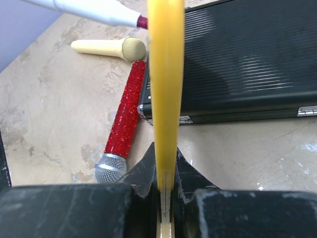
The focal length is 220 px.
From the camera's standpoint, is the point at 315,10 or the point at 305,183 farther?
the point at 315,10

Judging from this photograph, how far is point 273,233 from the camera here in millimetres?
29

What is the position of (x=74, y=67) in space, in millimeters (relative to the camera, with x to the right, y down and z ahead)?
(-213, -131, 566)

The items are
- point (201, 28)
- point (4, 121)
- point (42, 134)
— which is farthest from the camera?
point (4, 121)

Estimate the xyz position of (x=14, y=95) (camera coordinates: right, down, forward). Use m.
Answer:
(-0.410, -0.068, 0.637)

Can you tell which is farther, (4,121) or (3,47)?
(3,47)

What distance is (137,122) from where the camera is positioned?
0.398 metres

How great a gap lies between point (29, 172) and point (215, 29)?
1.517ft

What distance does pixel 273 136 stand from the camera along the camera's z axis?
287 millimetres

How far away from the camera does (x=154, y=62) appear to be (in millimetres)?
56

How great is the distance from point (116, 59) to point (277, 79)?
35.7cm

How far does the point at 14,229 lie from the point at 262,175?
11.54 inches

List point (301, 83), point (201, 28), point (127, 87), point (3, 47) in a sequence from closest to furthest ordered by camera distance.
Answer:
point (301, 83) < point (201, 28) < point (127, 87) < point (3, 47)

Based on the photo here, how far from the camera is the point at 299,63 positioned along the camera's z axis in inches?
9.92

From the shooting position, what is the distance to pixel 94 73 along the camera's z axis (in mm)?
521

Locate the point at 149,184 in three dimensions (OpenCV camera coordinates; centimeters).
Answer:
(-0.3, 2.4, 8.1)

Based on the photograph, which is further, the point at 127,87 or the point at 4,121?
the point at 4,121

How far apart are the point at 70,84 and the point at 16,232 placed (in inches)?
22.03

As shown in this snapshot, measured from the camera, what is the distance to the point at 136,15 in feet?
0.221

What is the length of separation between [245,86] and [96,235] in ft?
0.898

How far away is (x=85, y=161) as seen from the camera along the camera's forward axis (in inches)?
16.44

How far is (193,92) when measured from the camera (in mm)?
299

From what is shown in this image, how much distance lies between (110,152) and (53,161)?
0.588 ft
